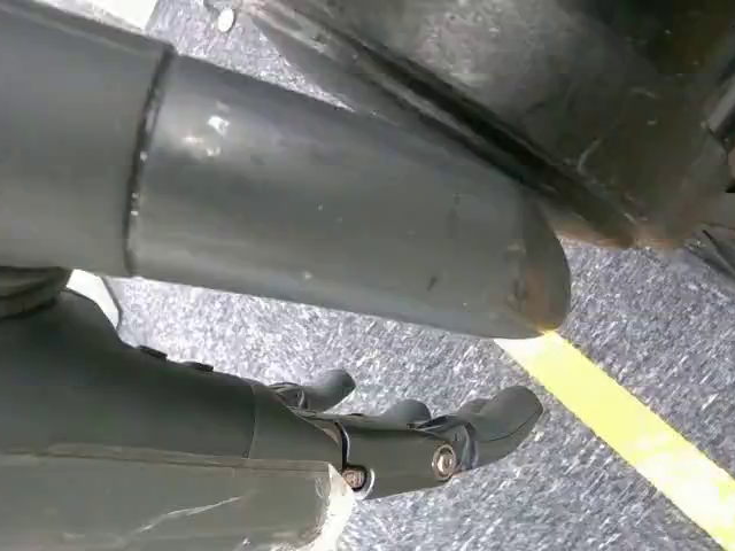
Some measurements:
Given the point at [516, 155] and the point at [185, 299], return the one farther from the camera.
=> the point at [185, 299]
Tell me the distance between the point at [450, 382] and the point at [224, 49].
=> 33.3 in
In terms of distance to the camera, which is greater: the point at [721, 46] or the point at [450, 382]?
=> the point at [450, 382]
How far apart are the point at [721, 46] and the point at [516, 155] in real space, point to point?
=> 1.3 in
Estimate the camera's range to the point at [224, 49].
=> 42.4 in
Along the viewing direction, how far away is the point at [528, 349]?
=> 24.9 in
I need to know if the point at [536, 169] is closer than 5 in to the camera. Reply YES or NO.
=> YES
